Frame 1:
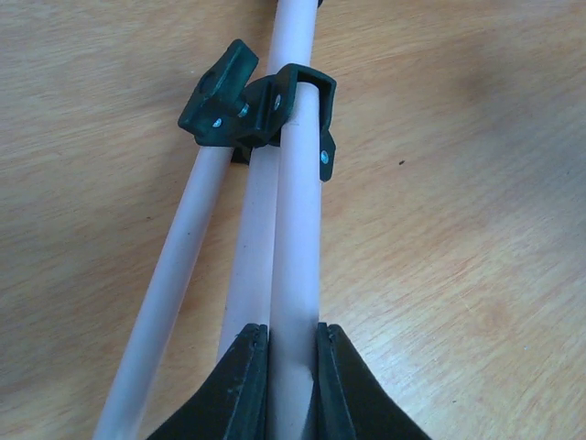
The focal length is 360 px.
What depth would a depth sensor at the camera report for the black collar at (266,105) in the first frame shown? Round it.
12 cm

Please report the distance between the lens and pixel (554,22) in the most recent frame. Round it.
27 cm

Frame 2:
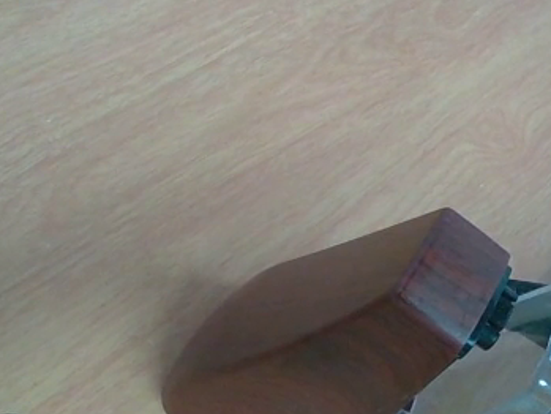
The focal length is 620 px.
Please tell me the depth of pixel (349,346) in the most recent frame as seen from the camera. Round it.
19 cm

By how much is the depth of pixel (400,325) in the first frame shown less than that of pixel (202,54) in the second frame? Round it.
24 cm

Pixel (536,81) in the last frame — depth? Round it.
52 cm

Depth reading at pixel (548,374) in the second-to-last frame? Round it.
21 cm

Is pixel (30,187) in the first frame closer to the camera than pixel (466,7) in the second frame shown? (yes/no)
Yes

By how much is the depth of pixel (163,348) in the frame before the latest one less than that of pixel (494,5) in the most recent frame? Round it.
42 cm

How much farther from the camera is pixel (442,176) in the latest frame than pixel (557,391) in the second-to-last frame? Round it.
23 cm

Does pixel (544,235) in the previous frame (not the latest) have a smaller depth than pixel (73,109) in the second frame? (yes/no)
Yes

